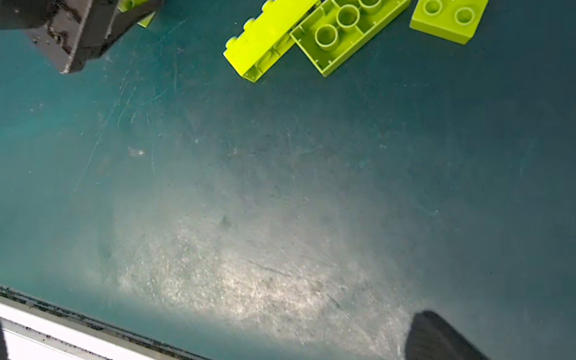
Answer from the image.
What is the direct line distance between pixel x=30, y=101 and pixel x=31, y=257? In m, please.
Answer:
approximately 0.125 meters
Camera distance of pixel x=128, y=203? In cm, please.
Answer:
approximately 30.2 centimeters
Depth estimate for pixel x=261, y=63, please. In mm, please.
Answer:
approximately 274 millimeters
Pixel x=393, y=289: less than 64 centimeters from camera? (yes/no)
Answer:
yes
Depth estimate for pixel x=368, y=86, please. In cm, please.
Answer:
approximately 27.3 centimeters
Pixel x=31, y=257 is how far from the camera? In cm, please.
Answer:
approximately 31.8 centimeters
